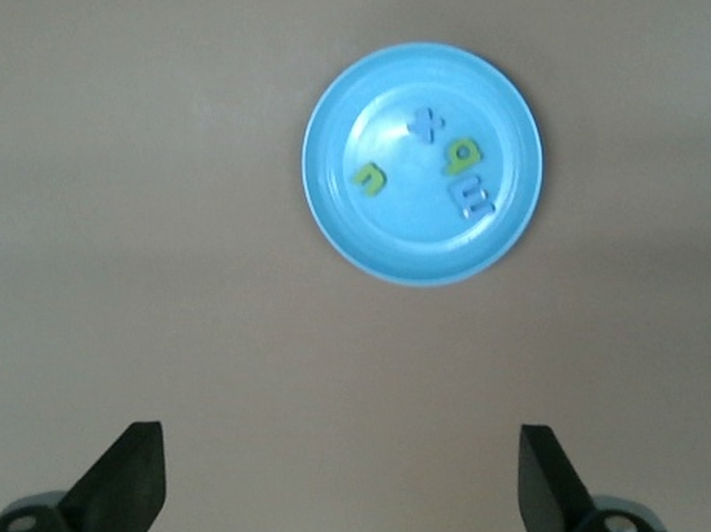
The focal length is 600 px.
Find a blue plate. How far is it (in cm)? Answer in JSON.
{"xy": [390, 233], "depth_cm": 53.2}
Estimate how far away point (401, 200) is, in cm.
52.6
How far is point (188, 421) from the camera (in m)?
0.612
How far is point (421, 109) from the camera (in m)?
0.506
